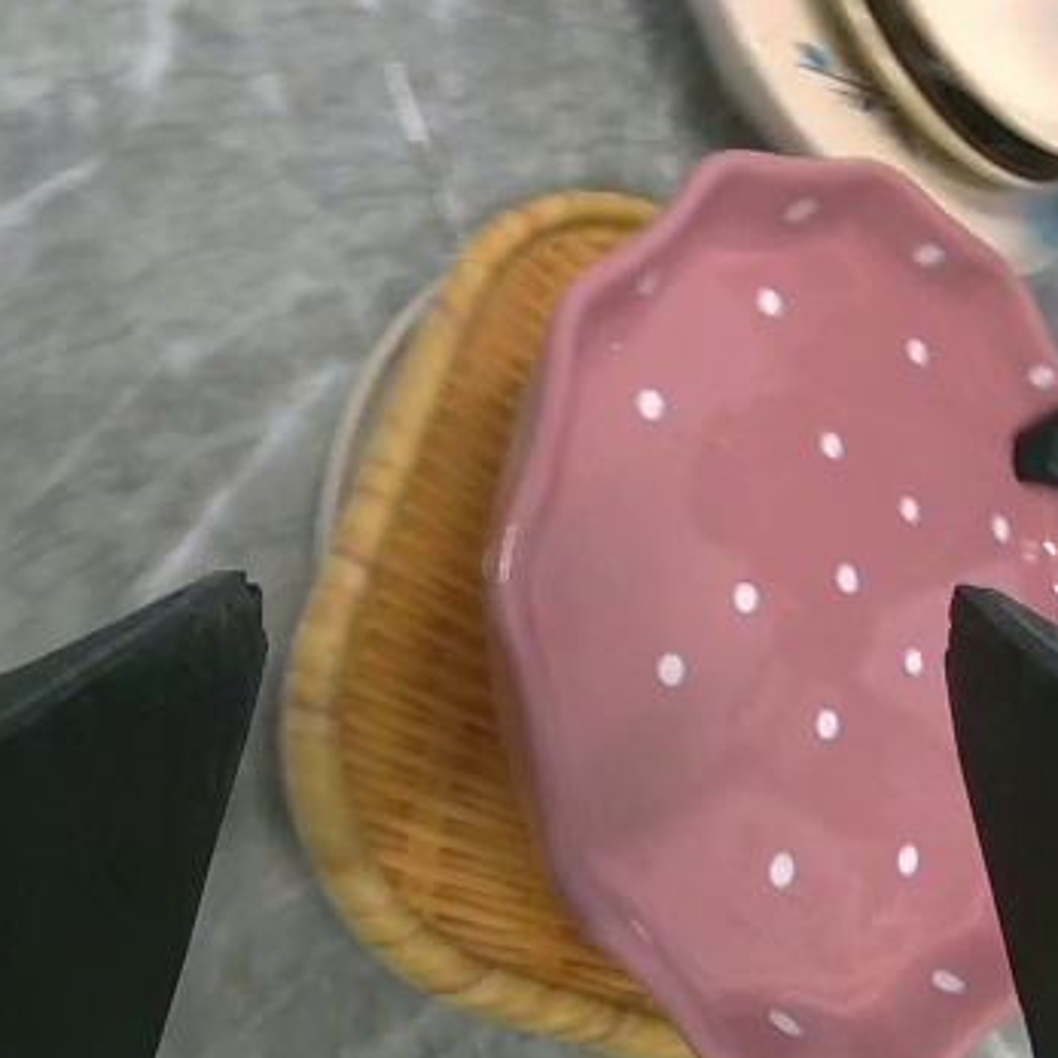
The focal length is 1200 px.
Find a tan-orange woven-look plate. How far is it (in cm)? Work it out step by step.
Location: (397, 785)
Opposite edges: (455, 264), (502, 1019)
Apparent size = sqrt((502 - 455)**2 + (1019 - 264)**2) = 756 px
Physical size ~ 16.0 cm
Depth = focal length * physical size / apparent size = 1200 * 16.0 / 756 = 25.4 cm
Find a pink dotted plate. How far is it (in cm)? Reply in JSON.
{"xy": [757, 480], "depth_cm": 24.9}
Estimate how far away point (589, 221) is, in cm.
30.2
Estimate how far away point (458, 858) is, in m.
0.243
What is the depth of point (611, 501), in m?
0.223
